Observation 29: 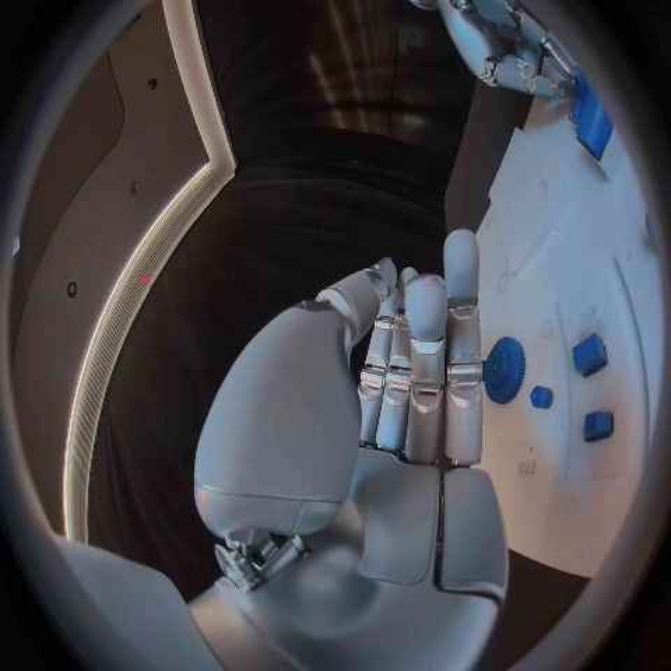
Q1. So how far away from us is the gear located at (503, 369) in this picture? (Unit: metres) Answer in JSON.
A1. {"value_m": 0.149}

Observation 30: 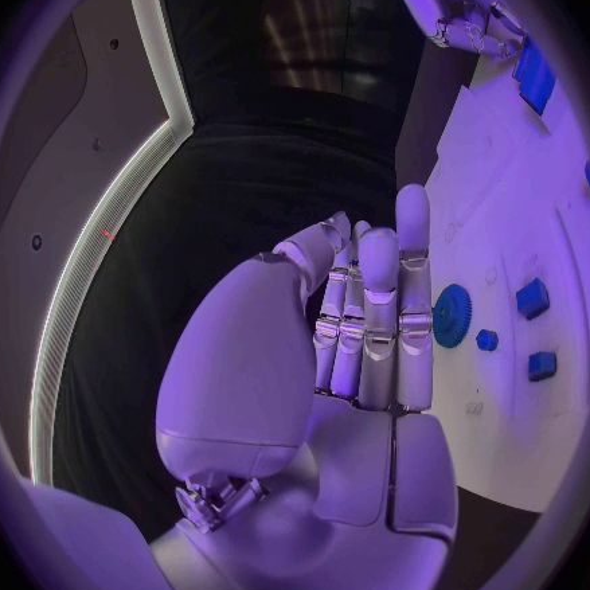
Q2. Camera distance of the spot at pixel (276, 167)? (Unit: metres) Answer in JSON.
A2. {"value_m": 0.940}

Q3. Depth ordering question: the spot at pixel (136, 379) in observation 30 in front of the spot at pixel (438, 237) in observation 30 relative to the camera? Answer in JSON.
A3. {"value": false}

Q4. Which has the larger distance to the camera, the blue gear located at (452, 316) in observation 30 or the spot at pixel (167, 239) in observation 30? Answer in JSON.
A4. {"value": "spot at pixel (167, 239) in observation 30"}

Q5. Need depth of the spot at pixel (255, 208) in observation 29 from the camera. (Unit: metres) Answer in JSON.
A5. {"value_m": 1.102}

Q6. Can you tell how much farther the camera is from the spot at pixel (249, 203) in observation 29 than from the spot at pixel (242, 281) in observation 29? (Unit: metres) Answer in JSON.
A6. {"value_m": 0.263}

